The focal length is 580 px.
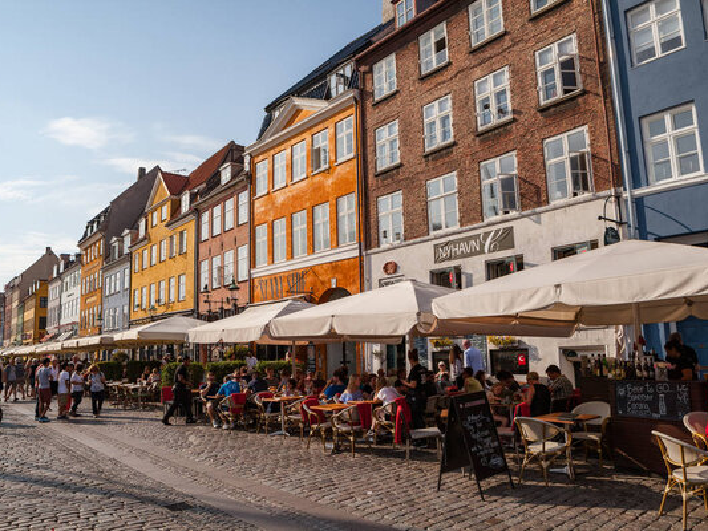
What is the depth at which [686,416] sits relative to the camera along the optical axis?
258 inches

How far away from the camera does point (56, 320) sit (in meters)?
73.7

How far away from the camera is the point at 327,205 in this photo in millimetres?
25429

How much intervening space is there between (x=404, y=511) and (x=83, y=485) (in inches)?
190

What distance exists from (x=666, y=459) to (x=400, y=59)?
1933 centimetres

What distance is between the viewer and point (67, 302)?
69.1 m

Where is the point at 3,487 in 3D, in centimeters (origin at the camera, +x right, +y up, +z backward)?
(-499, -316, -826)

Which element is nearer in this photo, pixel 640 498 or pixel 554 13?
pixel 640 498

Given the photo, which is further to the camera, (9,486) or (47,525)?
(9,486)

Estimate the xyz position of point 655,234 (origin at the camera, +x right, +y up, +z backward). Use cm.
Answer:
(745, 77, -1427)

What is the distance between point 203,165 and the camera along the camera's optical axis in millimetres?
45193

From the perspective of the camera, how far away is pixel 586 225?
15.6m

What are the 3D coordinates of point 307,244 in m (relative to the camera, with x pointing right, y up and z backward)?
(-2.11, 0.94, -26.34)

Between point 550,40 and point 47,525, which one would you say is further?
point 550,40

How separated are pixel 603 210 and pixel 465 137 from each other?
5794mm

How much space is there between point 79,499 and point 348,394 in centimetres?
504

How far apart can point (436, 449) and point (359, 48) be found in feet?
66.5

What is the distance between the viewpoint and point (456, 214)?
19543 millimetres

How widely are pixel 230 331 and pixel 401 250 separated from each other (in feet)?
29.1

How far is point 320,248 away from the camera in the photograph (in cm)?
2565

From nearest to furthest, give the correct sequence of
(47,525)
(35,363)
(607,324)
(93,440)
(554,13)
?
(47,525) → (607,324) → (93,440) → (554,13) → (35,363)

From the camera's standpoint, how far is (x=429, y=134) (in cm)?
2089

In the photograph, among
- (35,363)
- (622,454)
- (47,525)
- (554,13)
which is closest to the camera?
(47,525)
